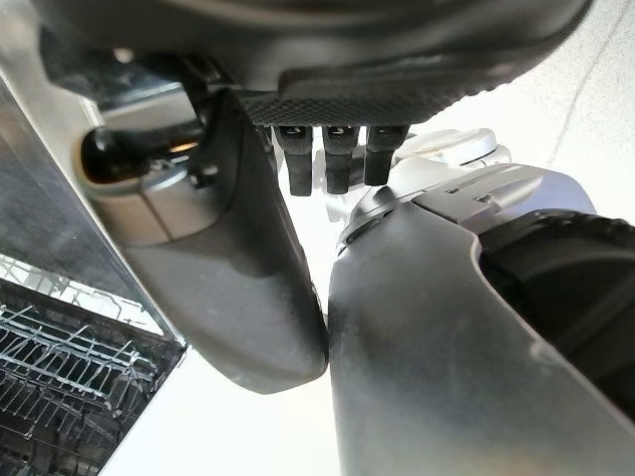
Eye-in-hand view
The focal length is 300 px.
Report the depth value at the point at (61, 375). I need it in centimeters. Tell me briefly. Roughly 45.4 centimetres from the viewpoint.
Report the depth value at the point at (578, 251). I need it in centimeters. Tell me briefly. Roughly 6.1 centimetres from the viewpoint.
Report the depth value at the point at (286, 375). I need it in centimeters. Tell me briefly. Roughly 8.2 centimetres from the viewpoint.
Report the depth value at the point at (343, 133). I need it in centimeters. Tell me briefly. Roughly 12.8 centimetres from the viewpoint.
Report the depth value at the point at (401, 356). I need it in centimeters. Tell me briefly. Roughly 6.0 centimetres from the viewpoint.
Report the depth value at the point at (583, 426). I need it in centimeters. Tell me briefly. Roughly 4.1 centimetres from the viewpoint.
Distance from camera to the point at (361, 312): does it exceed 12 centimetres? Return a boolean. false
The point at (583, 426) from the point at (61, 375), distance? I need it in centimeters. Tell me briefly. About 62.1 centimetres.
